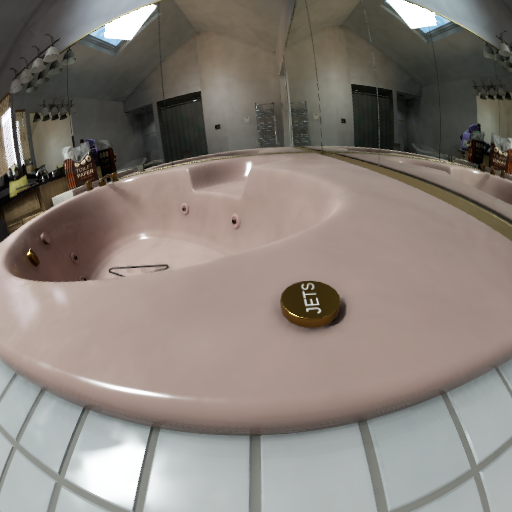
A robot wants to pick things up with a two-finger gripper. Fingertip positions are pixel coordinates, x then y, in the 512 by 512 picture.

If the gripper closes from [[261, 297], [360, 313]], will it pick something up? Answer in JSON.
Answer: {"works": true}

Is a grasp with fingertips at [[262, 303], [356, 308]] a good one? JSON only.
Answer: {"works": true}

